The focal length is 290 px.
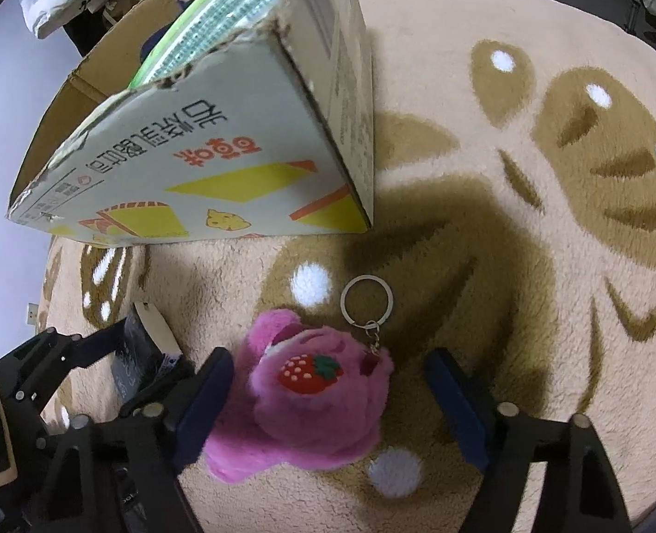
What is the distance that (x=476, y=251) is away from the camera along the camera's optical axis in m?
0.116

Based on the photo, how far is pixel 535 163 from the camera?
4.43 inches

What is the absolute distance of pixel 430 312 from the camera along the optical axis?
11.7 cm

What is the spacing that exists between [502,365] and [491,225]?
63 mm

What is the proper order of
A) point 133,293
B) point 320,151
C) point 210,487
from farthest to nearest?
point 133,293, point 210,487, point 320,151

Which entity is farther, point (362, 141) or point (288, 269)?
point (288, 269)

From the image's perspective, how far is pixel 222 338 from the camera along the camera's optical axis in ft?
0.488

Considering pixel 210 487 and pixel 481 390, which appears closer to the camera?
pixel 481 390

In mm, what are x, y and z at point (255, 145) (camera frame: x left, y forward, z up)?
(19, 67, 31)

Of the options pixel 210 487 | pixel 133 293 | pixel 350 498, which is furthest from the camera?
pixel 133 293

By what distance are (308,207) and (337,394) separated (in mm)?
68

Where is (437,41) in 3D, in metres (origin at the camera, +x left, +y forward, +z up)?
(-0.080, 0.150, 0.167)

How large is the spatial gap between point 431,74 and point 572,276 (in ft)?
0.472

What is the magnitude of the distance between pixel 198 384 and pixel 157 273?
0.129m

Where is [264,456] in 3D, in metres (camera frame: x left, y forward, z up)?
(0.026, 0.096, -0.078)

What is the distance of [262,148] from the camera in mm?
69

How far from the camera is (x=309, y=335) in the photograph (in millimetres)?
105

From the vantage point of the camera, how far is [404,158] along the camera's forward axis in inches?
5.37

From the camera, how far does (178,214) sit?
0.117 m

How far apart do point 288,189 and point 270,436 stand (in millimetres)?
90

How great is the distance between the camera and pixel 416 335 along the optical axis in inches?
4.62

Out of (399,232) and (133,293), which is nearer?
(399,232)

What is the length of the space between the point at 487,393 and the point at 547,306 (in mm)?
58
